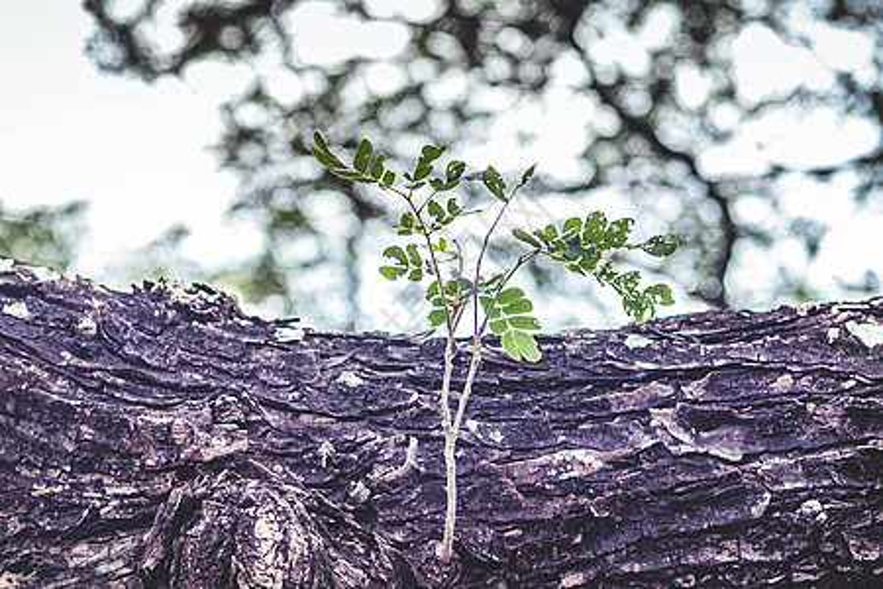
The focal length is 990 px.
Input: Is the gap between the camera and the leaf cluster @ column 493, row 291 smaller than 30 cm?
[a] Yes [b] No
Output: [b]
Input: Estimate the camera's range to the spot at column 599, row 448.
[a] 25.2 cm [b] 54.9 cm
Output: [b]
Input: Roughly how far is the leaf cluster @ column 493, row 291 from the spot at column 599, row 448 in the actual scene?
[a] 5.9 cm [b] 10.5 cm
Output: [b]
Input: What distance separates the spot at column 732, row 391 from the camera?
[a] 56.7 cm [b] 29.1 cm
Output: [a]
